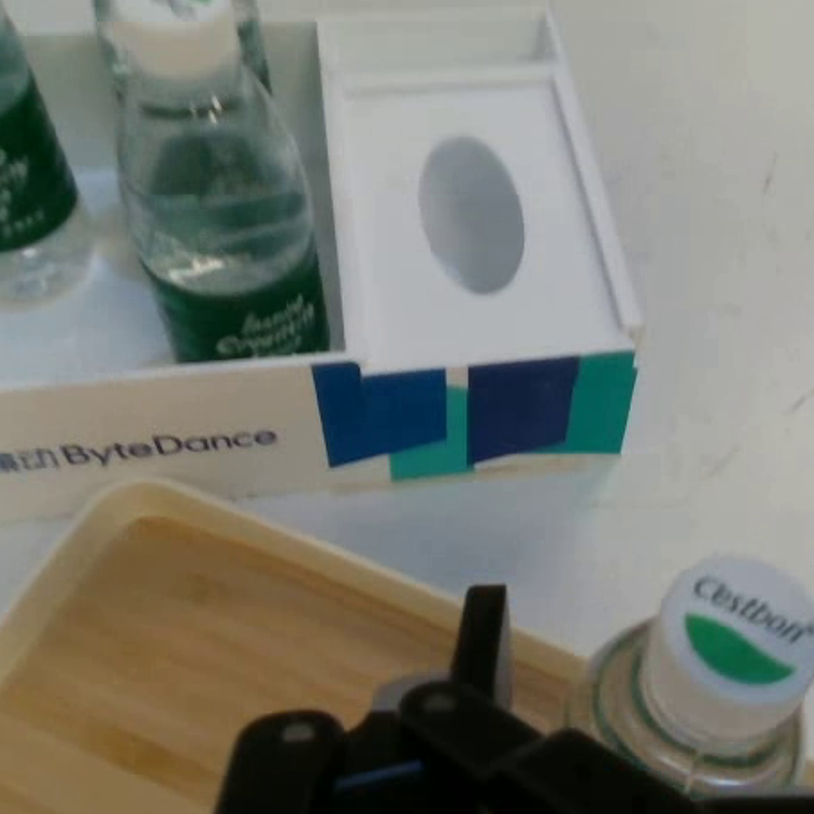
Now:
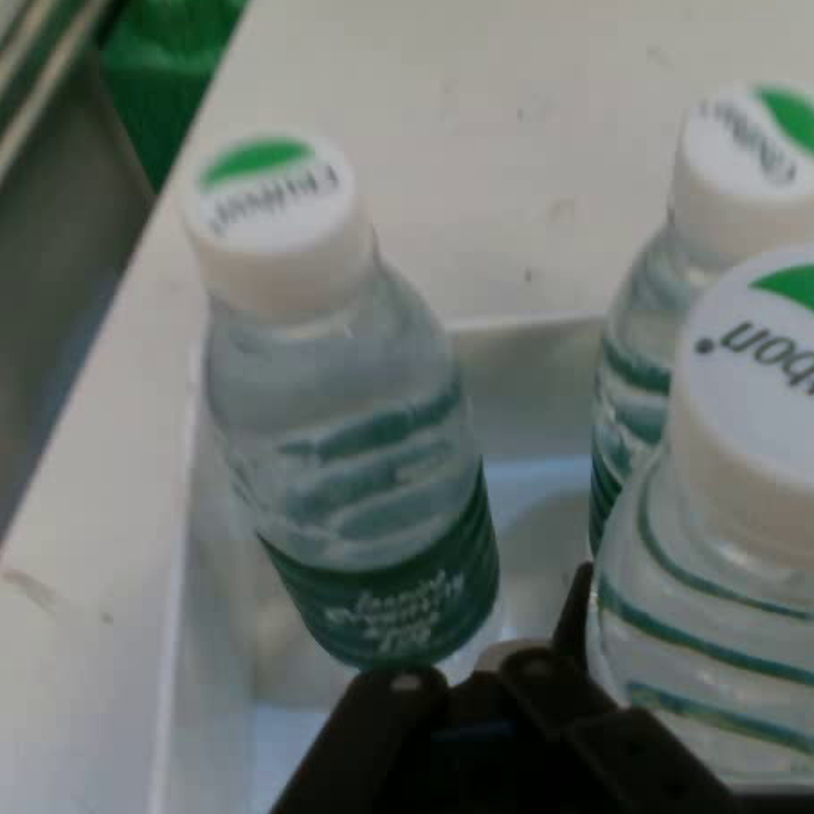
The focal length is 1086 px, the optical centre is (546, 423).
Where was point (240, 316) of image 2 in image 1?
out of view
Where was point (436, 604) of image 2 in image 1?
[6, 182]
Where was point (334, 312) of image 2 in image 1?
out of view
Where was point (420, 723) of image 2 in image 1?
on the gripper
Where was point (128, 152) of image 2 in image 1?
out of view
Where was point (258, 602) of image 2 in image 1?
out of view
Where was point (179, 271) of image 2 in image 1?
out of view
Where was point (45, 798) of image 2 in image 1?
out of view
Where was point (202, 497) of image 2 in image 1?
out of view
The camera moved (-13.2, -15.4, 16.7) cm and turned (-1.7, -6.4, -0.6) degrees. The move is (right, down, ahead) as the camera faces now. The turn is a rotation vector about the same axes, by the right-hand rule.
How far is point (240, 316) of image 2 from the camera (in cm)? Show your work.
Match in image 1: out of view, so can't triangulate
Depth ≈ 20.0 cm
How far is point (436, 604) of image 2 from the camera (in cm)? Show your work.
Match in image 1: (6, 182)
Lens distortion: small
Corrected for the turn = (6, 182) rotated by (1.7, 6.4, 0.6) degrees = (149, 155)
Disparity in y = 155 − 604 = -449 px
Pixels from centre = 155 − 423 = -268 px
Depth = (focal length × move down − pixels from centre × move ahead) / disparity = (1086 × (-15.4) − (-268) × 16.7) / (-449) = (-16724.4 − (-4475.6)) / (-449) = -12248.8 / (-449) = 27.3 cm
